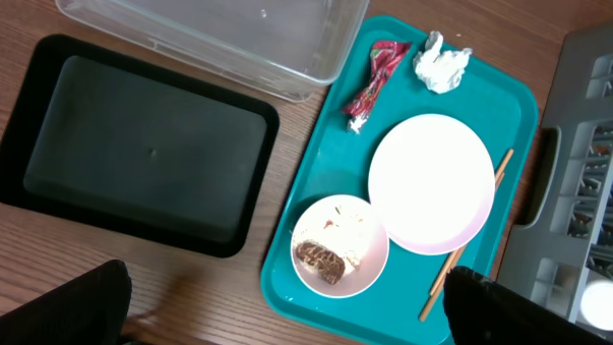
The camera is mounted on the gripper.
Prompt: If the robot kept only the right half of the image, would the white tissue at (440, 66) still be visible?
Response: Yes

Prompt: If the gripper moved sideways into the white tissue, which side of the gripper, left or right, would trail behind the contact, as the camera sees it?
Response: Left

